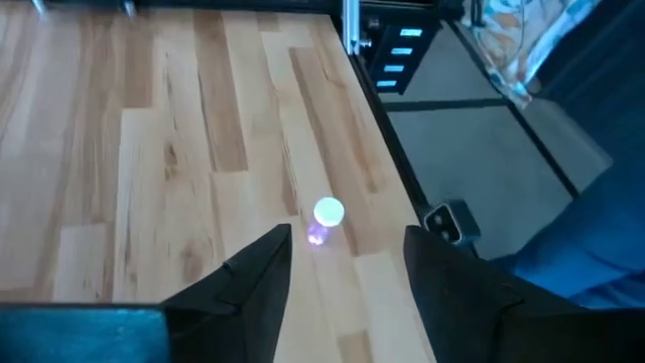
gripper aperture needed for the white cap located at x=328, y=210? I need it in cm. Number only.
2.7
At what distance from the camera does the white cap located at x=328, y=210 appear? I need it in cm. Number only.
29.5
